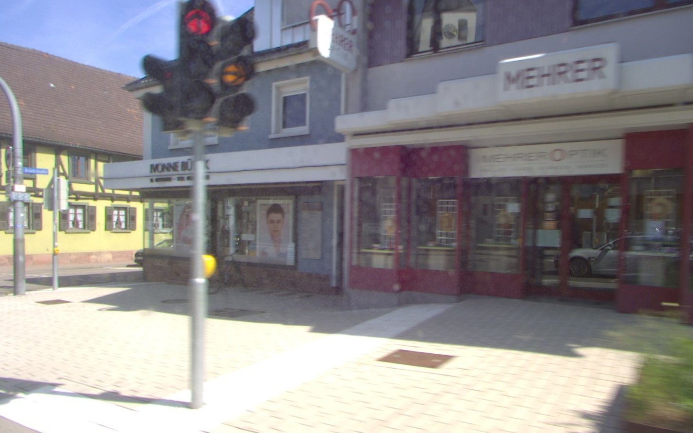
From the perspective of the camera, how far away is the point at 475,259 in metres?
8.59

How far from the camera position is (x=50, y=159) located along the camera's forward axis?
27.3 m

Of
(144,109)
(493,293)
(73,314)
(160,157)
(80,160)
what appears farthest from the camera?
(80,160)

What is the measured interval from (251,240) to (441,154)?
7686 mm

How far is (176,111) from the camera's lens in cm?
422

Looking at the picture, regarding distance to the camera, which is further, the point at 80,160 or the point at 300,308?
the point at 80,160

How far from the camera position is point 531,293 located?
27.7ft

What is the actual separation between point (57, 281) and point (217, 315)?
12414mm

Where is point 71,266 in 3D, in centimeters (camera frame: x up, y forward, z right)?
(-268, 2671, -1498)

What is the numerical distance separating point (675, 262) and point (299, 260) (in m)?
8.80

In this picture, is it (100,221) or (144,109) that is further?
(100,221)

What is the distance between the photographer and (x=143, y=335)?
24.0ft

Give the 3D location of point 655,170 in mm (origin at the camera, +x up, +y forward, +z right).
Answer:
(665, 6716, 4615)

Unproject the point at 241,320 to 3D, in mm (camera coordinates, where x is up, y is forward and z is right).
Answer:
(-1760, 8291, -1829)

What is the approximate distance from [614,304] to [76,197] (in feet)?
96.6

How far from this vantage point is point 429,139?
790cm

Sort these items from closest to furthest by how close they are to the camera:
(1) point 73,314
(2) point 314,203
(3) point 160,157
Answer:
(3) point 160,157
(1) point 73,314
(2) point 314,203

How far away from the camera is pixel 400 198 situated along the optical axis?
10.7 m

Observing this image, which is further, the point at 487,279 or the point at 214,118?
the point at 487,279

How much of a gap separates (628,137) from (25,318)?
35.0 feet

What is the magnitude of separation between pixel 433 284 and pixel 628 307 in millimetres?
3173

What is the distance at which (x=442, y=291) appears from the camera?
8.64 m

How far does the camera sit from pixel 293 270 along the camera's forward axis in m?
12.8
